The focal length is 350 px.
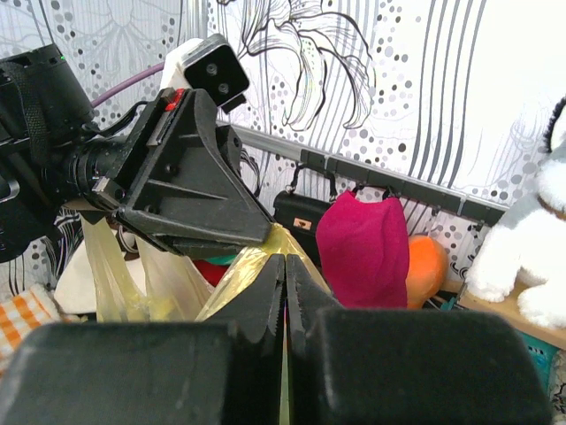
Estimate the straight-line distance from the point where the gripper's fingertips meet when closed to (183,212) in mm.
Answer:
67

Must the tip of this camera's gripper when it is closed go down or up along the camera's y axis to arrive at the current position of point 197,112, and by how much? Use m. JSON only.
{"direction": "up", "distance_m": 0.081}

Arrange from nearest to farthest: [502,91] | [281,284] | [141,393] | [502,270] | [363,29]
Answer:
[141,393], [281,284], [502,270], [502,91], [363,29]

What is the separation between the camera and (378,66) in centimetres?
61.4

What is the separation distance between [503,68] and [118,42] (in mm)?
734

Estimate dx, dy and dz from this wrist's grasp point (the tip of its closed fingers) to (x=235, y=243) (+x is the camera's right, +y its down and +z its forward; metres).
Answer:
(-0.025, -0.005, 0.027)

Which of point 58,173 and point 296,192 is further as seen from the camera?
point 296,192

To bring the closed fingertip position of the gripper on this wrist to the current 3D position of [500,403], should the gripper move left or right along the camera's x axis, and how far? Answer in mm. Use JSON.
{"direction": "right", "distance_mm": 19}

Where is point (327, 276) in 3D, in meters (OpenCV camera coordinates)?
(0.077, 0.105, 0.611)

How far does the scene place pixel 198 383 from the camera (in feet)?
0.101

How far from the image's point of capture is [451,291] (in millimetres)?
637

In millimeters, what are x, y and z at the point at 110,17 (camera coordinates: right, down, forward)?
(-358, -412, 701)

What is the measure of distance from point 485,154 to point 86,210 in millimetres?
566

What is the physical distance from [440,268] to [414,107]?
28.2cm

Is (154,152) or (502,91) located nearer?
(154,152)

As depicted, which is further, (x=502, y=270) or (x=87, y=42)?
(x=87, y=42)

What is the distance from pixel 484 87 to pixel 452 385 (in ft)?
2.015

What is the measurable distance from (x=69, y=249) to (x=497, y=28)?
95.3 cm

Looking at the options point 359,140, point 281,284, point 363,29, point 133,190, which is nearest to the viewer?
point 281,284

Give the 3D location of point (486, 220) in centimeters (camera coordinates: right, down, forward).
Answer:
(32.1, 0.4, 54.1)

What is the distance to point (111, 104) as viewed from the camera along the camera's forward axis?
769 millimetres

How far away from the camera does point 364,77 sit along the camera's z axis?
0.635m

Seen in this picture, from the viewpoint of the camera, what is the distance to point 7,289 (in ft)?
2.431

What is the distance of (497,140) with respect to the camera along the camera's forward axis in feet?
1.754

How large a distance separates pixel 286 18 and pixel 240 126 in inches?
10.60

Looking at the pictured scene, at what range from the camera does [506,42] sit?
0.492 meters

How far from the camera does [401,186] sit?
0.619 meters
